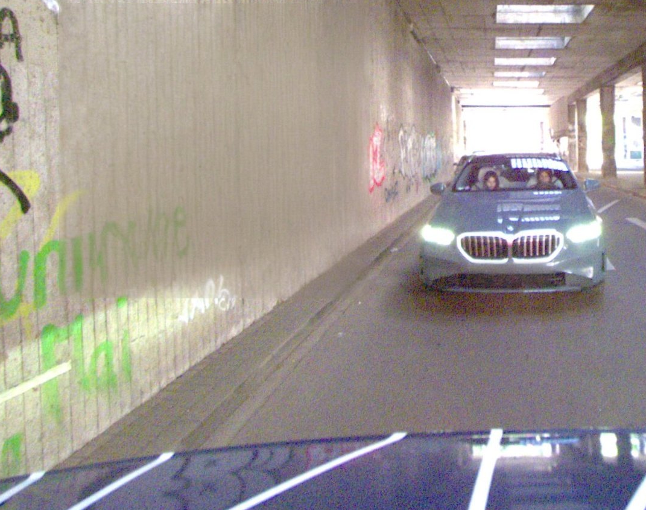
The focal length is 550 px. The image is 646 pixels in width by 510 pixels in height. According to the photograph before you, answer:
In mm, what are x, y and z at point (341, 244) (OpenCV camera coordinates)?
(321, -143, 8053)

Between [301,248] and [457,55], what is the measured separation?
14.1 metres

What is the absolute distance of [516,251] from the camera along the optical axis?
4707mm

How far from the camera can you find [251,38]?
510 centimetres

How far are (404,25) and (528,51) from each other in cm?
583

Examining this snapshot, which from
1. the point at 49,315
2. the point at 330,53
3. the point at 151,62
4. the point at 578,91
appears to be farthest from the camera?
the point at 578,91

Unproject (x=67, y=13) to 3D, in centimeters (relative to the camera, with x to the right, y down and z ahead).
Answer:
(-124, -124, 315)

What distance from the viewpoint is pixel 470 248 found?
4961 millimetres

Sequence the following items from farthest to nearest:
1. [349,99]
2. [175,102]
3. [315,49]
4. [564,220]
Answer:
[349,99] > [315,49] > [564,220] > [175,102]

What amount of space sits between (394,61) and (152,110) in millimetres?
9018

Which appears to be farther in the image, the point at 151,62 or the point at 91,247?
the point at 151,62

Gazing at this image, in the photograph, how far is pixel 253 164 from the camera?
5.29 m

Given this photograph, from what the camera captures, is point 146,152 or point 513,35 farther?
point 513,35

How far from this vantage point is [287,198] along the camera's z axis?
19.8ft

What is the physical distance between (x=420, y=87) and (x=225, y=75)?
12.2 metres

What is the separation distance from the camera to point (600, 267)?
185 inches

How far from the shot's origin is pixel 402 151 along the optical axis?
1287cm

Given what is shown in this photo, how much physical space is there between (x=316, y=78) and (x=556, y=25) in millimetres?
9278

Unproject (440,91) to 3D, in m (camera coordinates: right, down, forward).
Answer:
(4.68, -6.59, 21.75)

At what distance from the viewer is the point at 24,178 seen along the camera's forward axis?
9.93 ft

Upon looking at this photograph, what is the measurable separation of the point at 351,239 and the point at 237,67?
408 cm

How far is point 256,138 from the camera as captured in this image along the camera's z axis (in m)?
5.33

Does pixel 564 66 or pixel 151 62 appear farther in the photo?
pixel 564 66
